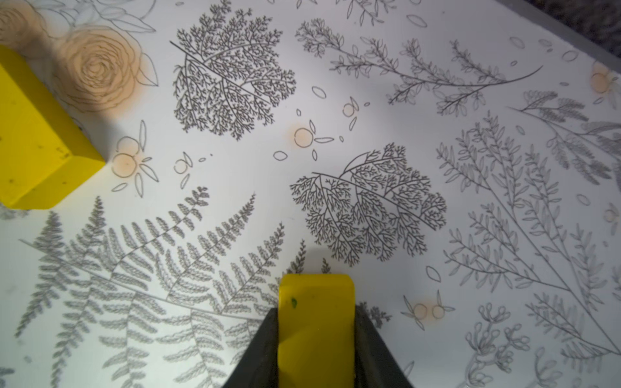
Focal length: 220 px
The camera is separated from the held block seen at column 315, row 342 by 7.8 centimetres.
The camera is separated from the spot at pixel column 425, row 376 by 10.3 centimetres.
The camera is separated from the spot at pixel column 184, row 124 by 10.2 centimetres.
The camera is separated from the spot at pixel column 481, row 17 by 11.8 centimetres.
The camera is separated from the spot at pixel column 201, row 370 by 9.6 centimetres.
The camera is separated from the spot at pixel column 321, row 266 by 10.2 centimetres.
